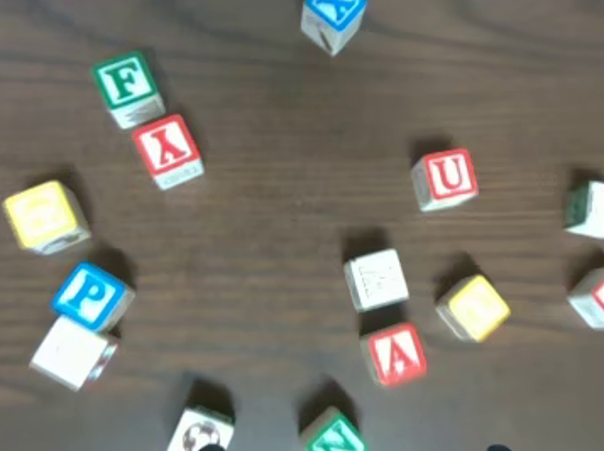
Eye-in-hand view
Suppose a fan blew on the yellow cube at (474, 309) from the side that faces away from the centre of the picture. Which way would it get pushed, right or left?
Left.

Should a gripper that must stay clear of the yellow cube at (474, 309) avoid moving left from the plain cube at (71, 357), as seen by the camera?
No.

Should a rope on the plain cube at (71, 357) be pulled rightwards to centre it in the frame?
Yes.

